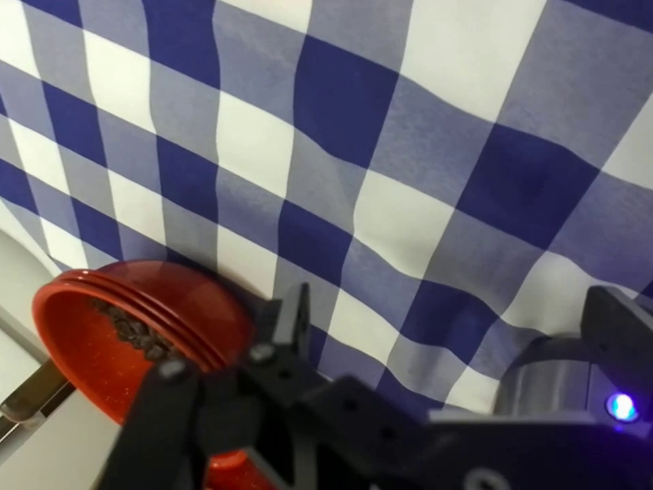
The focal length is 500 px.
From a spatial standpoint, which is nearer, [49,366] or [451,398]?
[451,398]

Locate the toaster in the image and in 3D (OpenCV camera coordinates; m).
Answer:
(543,387), at (0.088, 0.058, 0.199)

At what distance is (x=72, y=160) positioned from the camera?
330 millimetres

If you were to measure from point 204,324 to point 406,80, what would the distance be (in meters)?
0.169

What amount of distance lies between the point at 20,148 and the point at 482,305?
0.320 m

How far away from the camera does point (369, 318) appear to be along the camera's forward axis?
28.3 cm

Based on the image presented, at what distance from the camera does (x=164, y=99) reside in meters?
0.259

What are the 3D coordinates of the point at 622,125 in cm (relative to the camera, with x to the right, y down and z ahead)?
(10.0, -4.0, 16.4)

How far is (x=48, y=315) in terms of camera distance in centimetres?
32.6

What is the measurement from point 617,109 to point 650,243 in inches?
2.17

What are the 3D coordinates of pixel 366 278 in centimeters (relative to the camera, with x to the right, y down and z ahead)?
(2.2, 1.8, 26.5)

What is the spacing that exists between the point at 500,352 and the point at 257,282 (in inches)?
5.91

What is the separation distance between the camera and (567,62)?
16.1 centimetres

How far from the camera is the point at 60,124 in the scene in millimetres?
313

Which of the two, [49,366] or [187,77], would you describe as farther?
[49,366]

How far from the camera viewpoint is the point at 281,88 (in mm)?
221

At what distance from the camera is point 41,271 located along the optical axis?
1032 mm

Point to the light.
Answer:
(621,407)

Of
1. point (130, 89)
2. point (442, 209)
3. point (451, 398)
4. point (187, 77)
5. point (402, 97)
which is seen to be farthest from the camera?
point (451, 398)
